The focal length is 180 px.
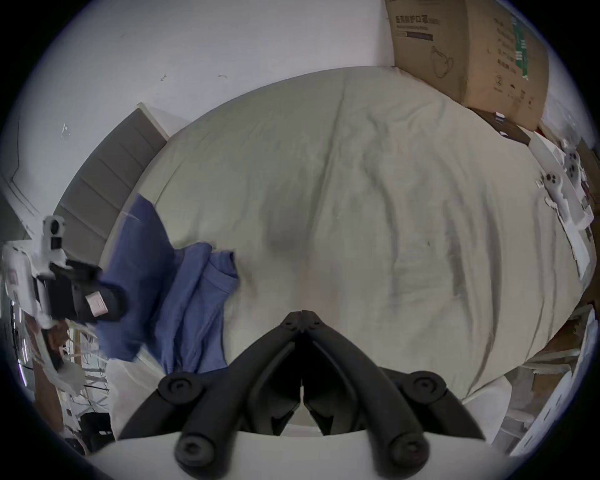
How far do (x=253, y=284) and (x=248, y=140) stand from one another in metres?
0.345

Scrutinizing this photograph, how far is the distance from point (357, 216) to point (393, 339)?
0.445ft

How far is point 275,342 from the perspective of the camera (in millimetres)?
73

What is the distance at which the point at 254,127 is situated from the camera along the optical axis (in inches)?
15.83

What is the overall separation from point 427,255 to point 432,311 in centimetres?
5.8

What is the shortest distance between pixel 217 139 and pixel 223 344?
53.8cm

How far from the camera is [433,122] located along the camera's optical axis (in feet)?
0.794

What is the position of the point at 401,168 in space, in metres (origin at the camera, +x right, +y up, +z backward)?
(0.143, 0.101, -0.211)

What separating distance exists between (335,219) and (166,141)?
4.455 ft

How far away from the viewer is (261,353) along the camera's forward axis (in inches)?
2.44

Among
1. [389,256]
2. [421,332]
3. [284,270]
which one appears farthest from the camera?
[284,270]

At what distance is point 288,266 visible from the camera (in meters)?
0.193

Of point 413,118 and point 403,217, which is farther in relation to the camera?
point 413,118

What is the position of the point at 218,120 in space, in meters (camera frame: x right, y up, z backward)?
(-0.339, 0.498, -0.577)

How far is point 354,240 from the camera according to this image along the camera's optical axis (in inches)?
7.26

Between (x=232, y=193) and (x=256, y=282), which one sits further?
(x=232, y=193)

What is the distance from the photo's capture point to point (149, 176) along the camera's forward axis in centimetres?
58.4

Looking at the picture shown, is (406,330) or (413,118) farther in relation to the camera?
(413,118)

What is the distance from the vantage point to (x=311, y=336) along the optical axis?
0.079 m

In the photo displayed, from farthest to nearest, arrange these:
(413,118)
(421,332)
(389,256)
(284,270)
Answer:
(413,118)
(284,270)
(389,256)
(421,332)

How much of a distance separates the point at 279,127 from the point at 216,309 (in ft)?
1.262

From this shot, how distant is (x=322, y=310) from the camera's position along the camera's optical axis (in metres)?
0.161

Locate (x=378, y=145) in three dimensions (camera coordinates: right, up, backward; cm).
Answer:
(12.7, 15.4, -24.3)
